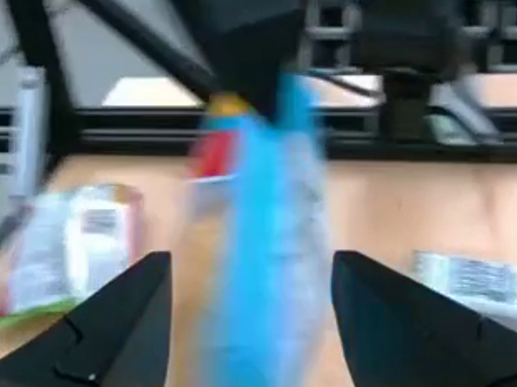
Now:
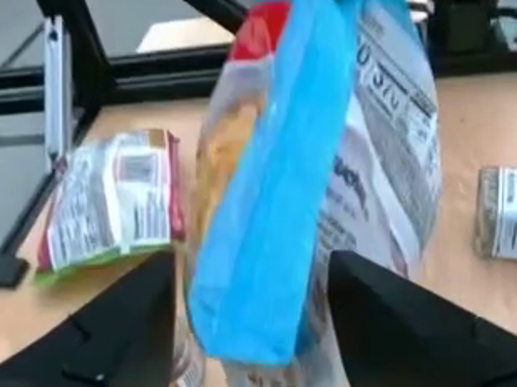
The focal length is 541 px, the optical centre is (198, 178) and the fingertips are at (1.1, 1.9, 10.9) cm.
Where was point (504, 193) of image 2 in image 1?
[425, 276]
